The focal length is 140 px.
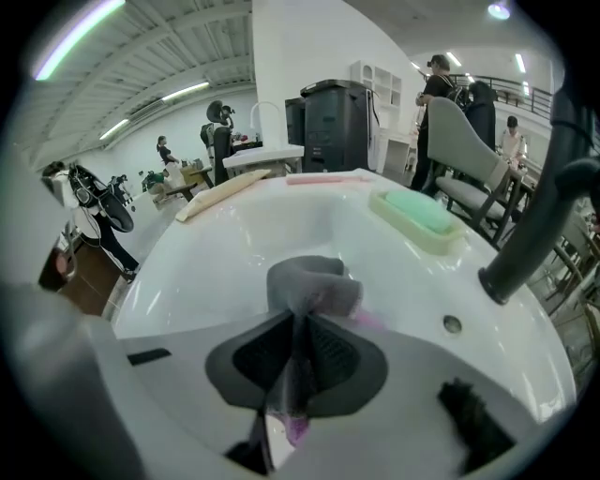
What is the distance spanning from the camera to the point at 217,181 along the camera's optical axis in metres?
0.915

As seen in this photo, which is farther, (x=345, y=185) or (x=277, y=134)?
(x=277, y=134)

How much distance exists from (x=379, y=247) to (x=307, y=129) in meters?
1.484

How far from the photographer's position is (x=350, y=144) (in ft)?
3.289

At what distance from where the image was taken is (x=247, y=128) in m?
3.163

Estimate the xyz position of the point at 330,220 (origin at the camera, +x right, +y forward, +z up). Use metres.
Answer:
(0.049, 0.244, 0.036)

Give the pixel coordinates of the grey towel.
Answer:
[314, 279]

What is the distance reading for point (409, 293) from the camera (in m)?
0.122

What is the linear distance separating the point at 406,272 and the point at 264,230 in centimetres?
20.7

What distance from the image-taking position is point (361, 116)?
0.892 metres

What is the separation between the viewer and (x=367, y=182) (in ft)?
0.836

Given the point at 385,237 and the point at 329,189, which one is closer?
the point at 385,237

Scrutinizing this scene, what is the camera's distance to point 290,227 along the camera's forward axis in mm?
242

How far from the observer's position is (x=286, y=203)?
231mm

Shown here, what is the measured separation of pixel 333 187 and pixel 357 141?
3.782 feet

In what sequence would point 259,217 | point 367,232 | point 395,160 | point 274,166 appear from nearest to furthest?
point 367,232 → point 259,217 → point 274,166 → point 395,160

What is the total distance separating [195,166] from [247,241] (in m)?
4.599

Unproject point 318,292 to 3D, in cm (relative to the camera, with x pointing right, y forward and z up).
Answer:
(1.2, 10.7, -4.0)
